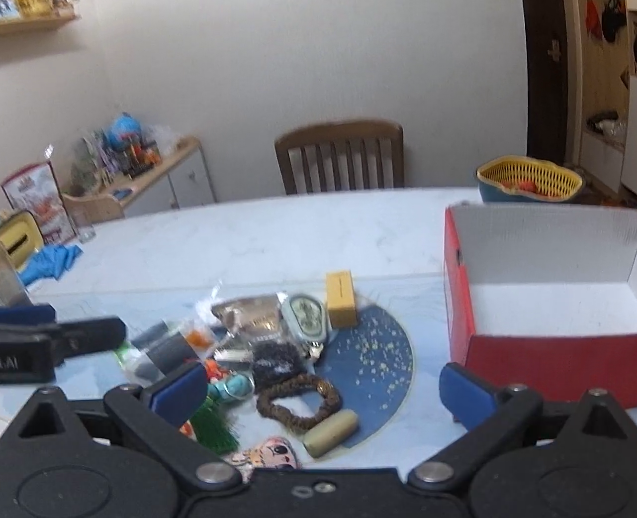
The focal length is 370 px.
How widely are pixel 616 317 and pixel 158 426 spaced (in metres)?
0.482

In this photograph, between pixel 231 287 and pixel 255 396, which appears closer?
pixel 255 396

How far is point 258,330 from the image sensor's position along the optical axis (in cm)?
38.6

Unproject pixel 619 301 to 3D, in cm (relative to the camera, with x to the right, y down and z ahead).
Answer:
(38.7, 4.8, 35.8)

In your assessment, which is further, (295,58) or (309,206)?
(295,58)

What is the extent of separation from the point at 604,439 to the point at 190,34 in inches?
59.87

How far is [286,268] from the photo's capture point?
54.5cm

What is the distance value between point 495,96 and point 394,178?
1.699ft

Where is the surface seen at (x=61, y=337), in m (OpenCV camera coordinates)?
(-0.127, 0.037, 0.148)

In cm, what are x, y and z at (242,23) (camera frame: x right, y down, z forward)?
(-27.7, -86.1, 113.2)

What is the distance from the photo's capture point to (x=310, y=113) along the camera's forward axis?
1.301 m

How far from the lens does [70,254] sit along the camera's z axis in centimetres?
70.7

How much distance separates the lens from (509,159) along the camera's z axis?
0.605m

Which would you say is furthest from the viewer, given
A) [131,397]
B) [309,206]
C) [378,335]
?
[309,206]

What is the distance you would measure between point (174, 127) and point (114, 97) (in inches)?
12.86

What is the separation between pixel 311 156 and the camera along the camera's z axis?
4.399ft

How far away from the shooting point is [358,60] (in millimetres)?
1183

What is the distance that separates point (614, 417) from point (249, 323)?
0.362 metres

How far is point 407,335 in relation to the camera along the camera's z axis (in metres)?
0.392

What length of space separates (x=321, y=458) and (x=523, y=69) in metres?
1.427

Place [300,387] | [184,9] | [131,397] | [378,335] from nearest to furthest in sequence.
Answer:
[131,397] → [300,387] → [378,335] → [184,9]

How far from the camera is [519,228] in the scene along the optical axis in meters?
0.390

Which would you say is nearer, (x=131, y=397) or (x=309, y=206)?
(x=131, y=397)
